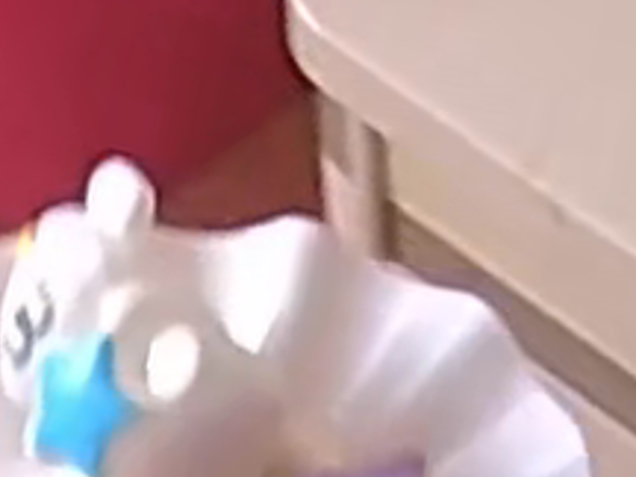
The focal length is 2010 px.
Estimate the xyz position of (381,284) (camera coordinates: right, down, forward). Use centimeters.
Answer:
(1.5, 1.1, 46.8)

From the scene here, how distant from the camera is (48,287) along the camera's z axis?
1.426ft

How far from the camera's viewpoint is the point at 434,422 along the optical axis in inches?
17.59

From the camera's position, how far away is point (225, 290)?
47.8 centimetres

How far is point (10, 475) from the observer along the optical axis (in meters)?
0.460

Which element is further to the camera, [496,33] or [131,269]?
[496,33]

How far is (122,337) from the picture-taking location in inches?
16.38

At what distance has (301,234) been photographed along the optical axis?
1.564 ft

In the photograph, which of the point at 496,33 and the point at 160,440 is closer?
the point at 160,440

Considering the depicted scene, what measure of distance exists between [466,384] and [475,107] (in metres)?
0.213

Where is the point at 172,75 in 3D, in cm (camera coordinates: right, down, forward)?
(-7.3, -8.2, 102.2)

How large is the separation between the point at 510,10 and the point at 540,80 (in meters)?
0.026

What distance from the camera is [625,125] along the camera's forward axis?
25.94 inches

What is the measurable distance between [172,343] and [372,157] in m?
0.273

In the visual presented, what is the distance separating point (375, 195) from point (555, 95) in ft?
0.236

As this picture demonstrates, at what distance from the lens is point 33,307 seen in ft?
1.421

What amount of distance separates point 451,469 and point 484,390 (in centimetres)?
2.0

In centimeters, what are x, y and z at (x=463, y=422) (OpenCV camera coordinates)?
(3.2, 4.1, 44.4)

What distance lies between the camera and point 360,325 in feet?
1.526

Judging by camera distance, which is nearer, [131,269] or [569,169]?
[131,269]

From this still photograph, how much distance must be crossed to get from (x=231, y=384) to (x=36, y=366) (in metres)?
0.045
